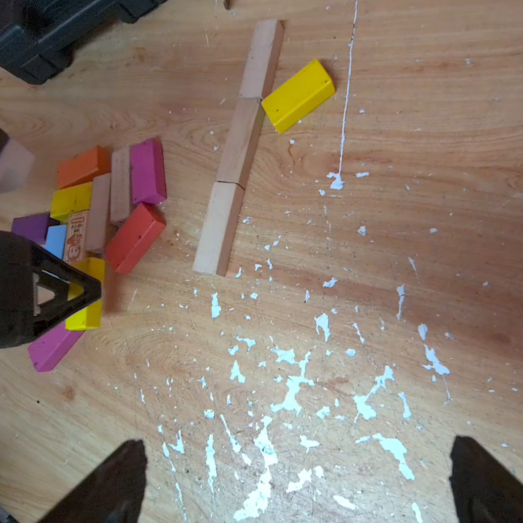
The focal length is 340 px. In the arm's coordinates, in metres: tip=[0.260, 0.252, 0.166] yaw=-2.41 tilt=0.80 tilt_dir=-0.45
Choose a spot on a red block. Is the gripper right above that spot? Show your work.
Red block: at (143, 228)
Where the gripper would land: (382, 403)
Gap right in the image ≈ -0.213 m
Gap up in the image ≈ 0.137 m
Image right, in the arm's axes = (cos(yaw), sin(yaw)) = (cos(-2.41), sin(-2.41)) = (-0.744, -0.668)
Image up, in the arm's axes = (-sin(yaw), cos(yaw)) = (0.668, -0.744)
Move = gap right * image right + gap up * image up = -0.213 * (-0.744, -0.668) + 0.137 * (0.668, -0.744) = (0.250, 0.040) m
Goal = tip + move = (0.260, 0.252) + (0.250, 0.040) = (0.510, 0.292) m
Length of the move = sqrt(0.250^2 + 0.040^2) = 0.253 m
Lined up (within 0.02 m)? 0.253 >= 0.02, so no
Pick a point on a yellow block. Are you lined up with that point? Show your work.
Yellow block: at (307, 89)
Where the gripper would land: (382, 403)
Gap right in the image ≈ -0.047 m
Gap up in the image ≈ 0.233 m
Image right, in the arm's axes = (cos(yaw), sin(yaw)) = (cos(-2.41), sin(-2.41)) = (-0.744, -0.668)
Image up, in the arm's axes = (-sin(yaw), cos(yaw)) = (0.668, -0.744)
Move = gap right * image right + gap up * image up = -0.047 * (-0.744, -0.668) + 0.233 * (0.668, -0.744) = (0.191, -0.142) m
Goal = tip + move = (0.260, 0.252) + (0.191, -0.142) = (0.451, 0.110) m
Length of the move = sqrt(0.191^2 + (-0.142)^2) = 0.238 m
Lined up (within 0.02 m)? 0.238 >= 0.02, so no
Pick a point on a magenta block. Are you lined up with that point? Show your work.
Magenta block: at (149, 192)
Where the gripper would land: (382, 403)
Gap right in the image ≈ -0.210 m
Gap up in the image ≈ 0.171 m
Image right, in the arm's axes = (cos(yaw), sin(yaw)) = (cos(-2.41), sin(-2.41)) = (-0.744, -0.668)
Image up, in the arm's axes = (-sin(yaw), cos(yaw)) = (0.668, -0.744)
Move = gap right * image right + gap up * image up = -0.210 * (-0.744, -0.668) + 0.171 * (0.668, -0.744) = (0.270, 0.013) m
Goal = tip + move = (0.260, 0.252) + (0.270, 0.013) = (0.530, 0.265) m
Length of the move = sqrt(0.270^2 + 0.013^2) = 0.270 m
Lined up (within 0.02 m)? 0.270 >= 0.02, so no
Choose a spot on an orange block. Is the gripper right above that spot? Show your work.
Orange block: at (85, 167)
Where the gripper would land: (382, 403)
Gap right in the image ≈ -0.302 m
Gap up in the image ≈ 0.212 m
Image right, in the arm's axes = (cos(yaw), sin(yaw)) = (cos(-2.41), sin(-2.41)) = (-0.744, -0.668)
Image up, in the arm's axes = (-sin(yaw), cos(yaw)) = (0.668, -0.744)
Move = gap right * image right + gap up * image up = -0.302 * (-0.744, -0.668) + 0.212 * (0.668, -0.744) = (0.366, 0.044) m
Goal = tip + move = (0.260, 0.252) + (0.366, 0.044) = (0.626, 0.296) m
Length of the move = sqrt(0.366^2 + 0.044^2) = 0.369 m
Lined up (within 0.02 m)? 0.369 >= 0.02, so no
